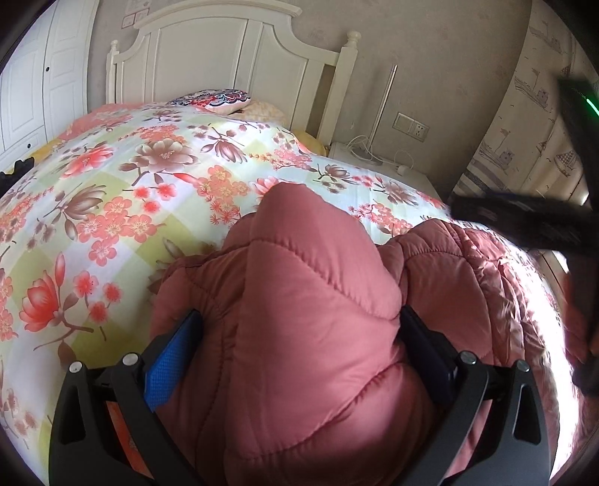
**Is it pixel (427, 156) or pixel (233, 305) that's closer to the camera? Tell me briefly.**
The closer one is pixel (233, 305).

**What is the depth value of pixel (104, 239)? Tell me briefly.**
Maybe 0.142m.

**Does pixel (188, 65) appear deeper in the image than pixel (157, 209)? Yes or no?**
yes

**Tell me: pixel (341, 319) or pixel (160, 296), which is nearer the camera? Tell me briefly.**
Pixel (341, 319), it seems.

